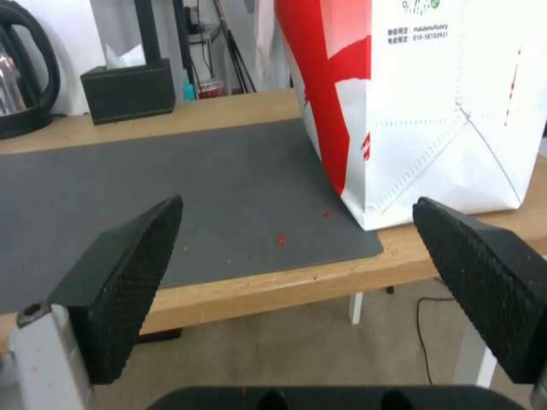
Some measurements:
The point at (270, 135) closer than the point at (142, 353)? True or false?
True.
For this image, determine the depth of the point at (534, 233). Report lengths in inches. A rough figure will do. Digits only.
12
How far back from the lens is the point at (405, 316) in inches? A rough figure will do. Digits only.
51
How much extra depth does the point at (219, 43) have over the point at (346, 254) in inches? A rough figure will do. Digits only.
82
